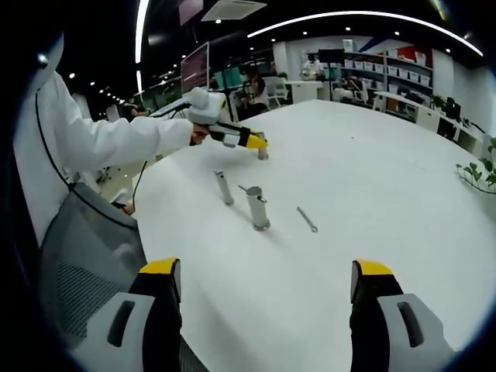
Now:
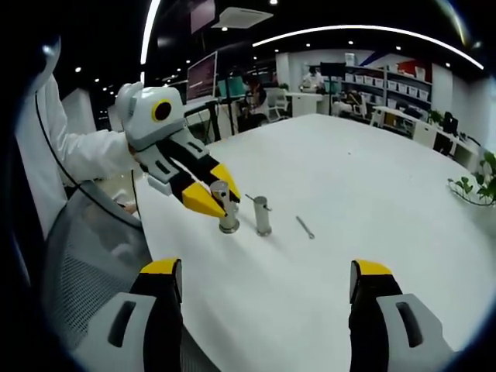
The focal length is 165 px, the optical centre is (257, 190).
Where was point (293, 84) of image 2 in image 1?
[292, 73]
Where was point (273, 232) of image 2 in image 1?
[272, 226]
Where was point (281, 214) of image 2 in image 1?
[281, 205]
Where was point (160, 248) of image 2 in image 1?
[158, 248]
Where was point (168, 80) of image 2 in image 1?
[165, 76]
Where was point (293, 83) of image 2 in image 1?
[292, 71]
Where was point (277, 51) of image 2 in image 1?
[273, 41]
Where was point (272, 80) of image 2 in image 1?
[270, 70]
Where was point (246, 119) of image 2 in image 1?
[245, 110]
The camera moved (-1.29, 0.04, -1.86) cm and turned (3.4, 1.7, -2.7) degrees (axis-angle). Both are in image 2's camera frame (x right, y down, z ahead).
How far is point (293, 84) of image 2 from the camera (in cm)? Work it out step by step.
Same point in image 1: (292, 73)
Lens distortion: too large to triangulate
Depth by eye ≈ 472.2 cm
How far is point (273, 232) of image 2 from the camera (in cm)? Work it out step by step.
Same point in image 1: (272, 226)
Lens distortion: small
With the camera's turn undone = (272, 226) rotated by (-3.4, -1.7, 2.7) degrees = (265, 237)
Disparity in x = 265 - 273 = -8 px, too small to triangulate
Depth by eye ≈ 25.6 cm
